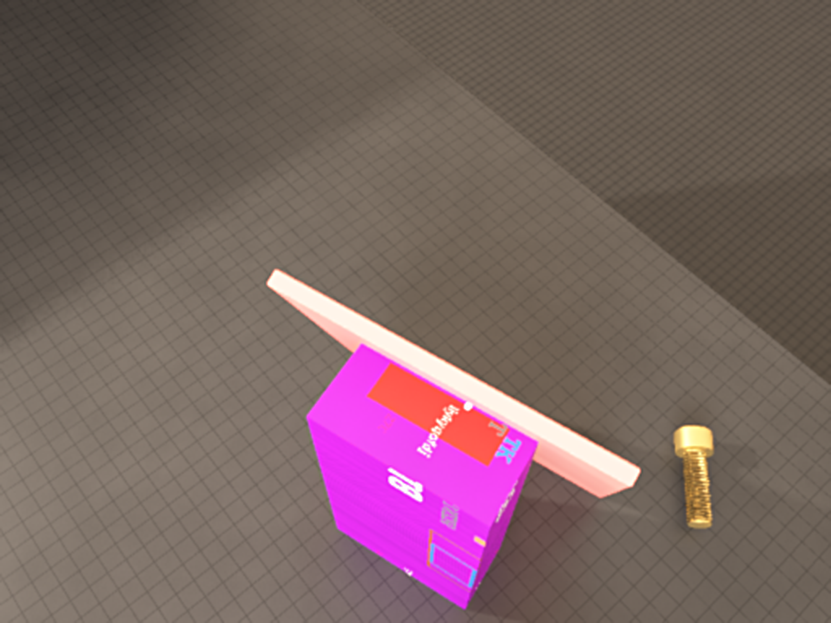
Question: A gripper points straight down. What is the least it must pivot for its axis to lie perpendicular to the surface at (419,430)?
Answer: 0°

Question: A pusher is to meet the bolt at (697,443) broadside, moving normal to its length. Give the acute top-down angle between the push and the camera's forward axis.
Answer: 84°

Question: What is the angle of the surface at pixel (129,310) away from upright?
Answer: 90°

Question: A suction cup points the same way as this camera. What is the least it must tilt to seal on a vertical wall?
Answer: 59°

